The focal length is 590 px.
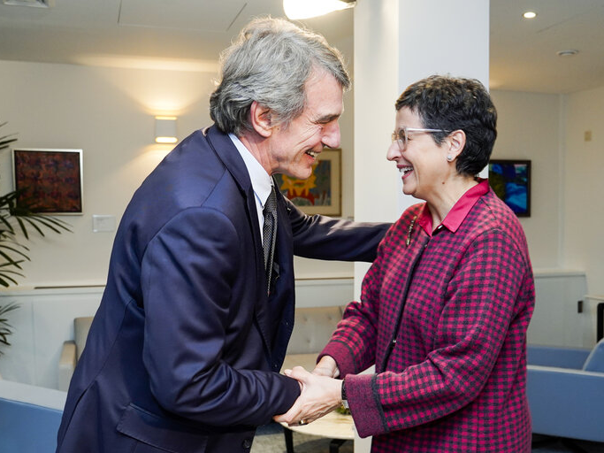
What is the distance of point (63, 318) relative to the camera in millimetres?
4766

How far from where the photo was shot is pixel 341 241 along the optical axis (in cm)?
191

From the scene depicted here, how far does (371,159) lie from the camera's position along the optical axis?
2459mm

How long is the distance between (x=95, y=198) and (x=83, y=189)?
4.6 inches

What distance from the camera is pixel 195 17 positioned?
358cm

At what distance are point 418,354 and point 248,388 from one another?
0.46 meters

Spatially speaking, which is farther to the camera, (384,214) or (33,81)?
(33,81)

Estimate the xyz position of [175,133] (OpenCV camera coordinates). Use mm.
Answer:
(-1093, -807, 5119)

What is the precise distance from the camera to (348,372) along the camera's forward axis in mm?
1658

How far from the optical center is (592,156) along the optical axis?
5774mm

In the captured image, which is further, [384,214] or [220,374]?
[384,214]

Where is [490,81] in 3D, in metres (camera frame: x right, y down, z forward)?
(1.71, -1.31, 5.35)

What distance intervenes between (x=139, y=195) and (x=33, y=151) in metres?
4.06

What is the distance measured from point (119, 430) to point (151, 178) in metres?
0.52

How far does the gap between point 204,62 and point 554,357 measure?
3.59 metres

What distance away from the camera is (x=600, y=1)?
326 cm

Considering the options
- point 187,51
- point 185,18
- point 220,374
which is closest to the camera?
point 220,374

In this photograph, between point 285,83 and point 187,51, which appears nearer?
point 285,83

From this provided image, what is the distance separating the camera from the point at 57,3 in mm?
3291

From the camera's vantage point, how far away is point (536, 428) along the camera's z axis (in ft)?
12.0

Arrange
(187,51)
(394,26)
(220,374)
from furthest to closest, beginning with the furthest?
(187,51)
(394,26)
(220,374)

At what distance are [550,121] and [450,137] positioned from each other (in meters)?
5.26

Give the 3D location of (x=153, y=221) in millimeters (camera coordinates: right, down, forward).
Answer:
(-281, -9, 1121)
